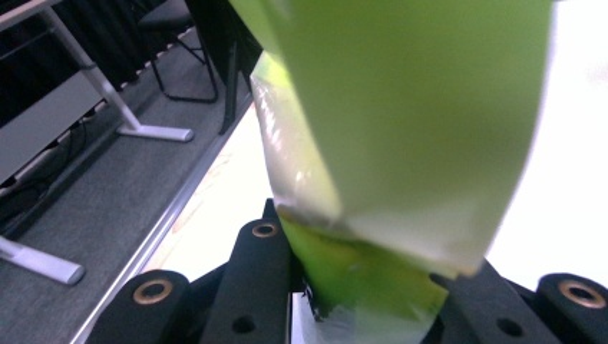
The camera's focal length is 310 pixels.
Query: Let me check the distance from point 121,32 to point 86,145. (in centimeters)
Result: 75.7 centimeters
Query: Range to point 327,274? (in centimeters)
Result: 7.0 centimeters
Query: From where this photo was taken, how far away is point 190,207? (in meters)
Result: 0.358 meters
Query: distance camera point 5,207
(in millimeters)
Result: 1469 millimeters
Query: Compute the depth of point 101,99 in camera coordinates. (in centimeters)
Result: 149.8 centimeters
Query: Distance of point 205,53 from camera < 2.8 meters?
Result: Yes
